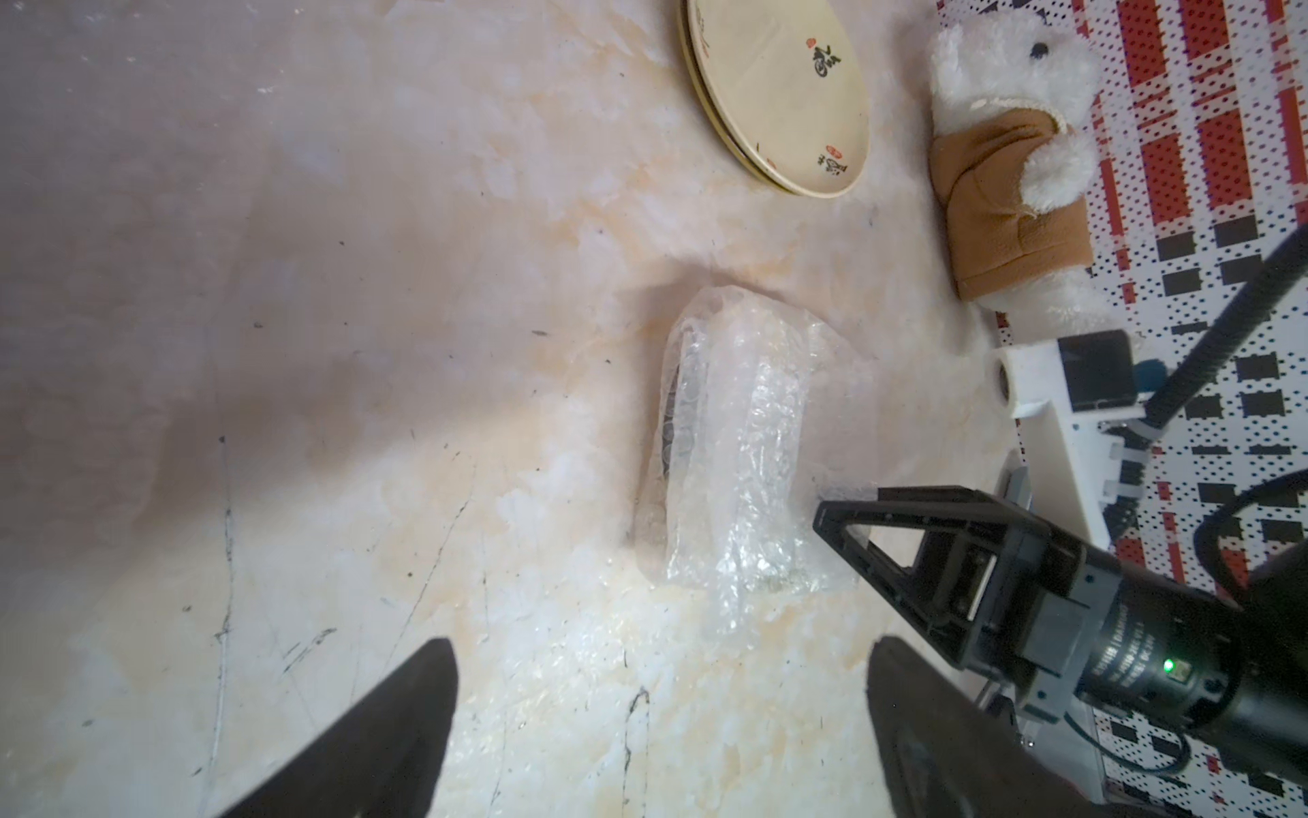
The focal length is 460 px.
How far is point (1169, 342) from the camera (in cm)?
42.1
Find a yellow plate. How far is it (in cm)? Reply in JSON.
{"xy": [774, 52], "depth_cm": 28.9}
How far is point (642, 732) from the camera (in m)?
0.213
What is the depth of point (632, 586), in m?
0.215
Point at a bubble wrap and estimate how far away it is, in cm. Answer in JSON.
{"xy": [765, 430], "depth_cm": 21.6}
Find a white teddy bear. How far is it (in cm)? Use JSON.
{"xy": [1015, 75], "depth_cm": 35.0}
